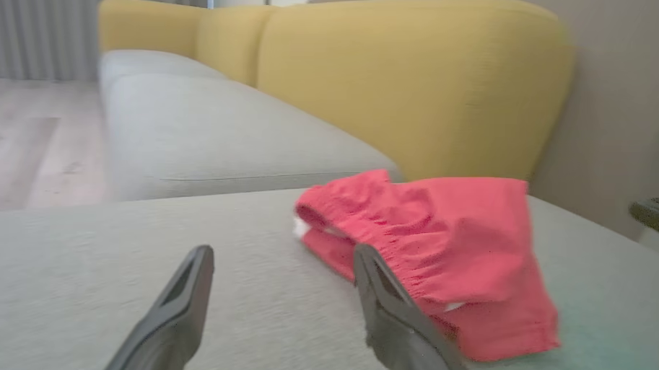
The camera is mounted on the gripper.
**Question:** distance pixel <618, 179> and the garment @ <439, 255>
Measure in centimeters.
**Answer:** approx. 78.1 cm

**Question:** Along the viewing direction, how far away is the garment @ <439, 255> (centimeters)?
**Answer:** approx. 21.2 cm

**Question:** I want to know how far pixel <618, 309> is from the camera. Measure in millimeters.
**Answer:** approx. 320 mm

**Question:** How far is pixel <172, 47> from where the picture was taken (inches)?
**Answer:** approx. 96.7 in

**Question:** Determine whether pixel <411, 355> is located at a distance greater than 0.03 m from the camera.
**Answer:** yes

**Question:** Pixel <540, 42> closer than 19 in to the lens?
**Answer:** no

